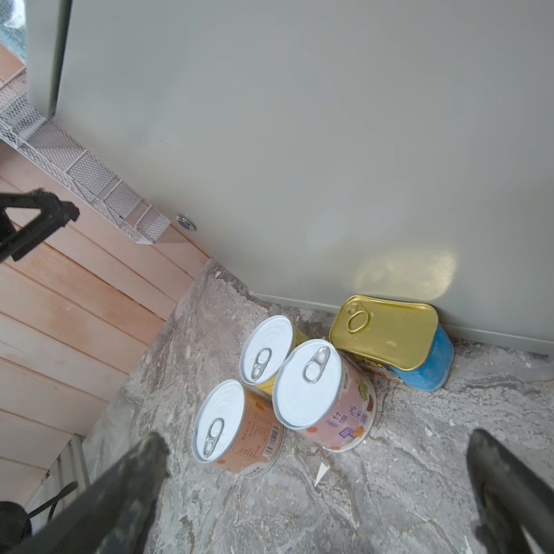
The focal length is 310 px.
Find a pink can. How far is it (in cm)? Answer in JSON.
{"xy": [323, 393], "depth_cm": 25.3}
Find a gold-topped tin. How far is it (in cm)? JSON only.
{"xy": [382, 329], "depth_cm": 26.7}
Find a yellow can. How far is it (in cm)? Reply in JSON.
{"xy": [274, 337], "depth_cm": 33.5}
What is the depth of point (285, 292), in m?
0.41
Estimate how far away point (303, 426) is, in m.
0.25
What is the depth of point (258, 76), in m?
0.15
